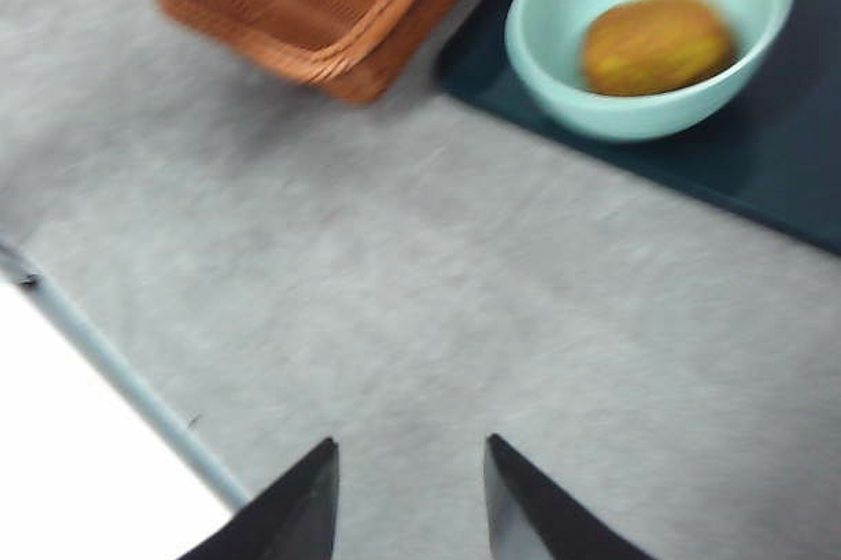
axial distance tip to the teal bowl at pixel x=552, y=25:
25.7 cm
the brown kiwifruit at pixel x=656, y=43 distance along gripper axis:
21.1 cm
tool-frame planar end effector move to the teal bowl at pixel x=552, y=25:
7.5 cm to the right, 9.1 cm up
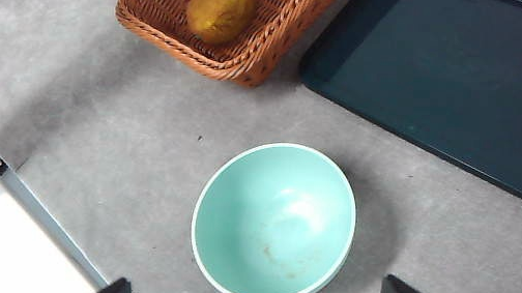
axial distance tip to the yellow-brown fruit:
36.9 cm
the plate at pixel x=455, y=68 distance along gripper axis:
28.9 cm
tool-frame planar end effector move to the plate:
16.4 cm to the right, 1.8 cm up
